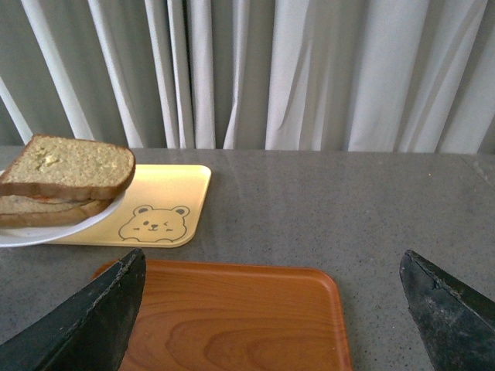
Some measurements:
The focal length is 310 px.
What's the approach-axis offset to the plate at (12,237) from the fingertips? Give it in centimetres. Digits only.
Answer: 20.6
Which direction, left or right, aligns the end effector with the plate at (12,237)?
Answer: left
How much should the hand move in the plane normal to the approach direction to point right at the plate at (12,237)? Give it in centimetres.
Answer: 28.6 to the left / 16.1 down
